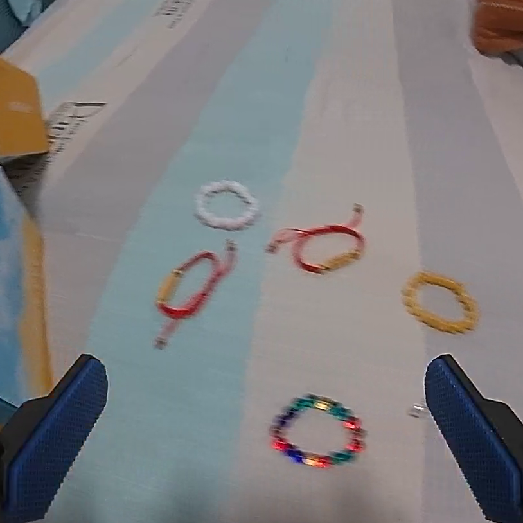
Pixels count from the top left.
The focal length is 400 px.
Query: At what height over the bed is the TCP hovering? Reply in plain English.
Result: The fingertips are 7.2 inches off the bed.
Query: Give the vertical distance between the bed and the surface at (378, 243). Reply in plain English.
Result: Measured up from the bed, the surface at (378, 243) is at 0.0 inches.
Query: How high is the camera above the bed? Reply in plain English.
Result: The lens's height over the bed is 12.1 inches.
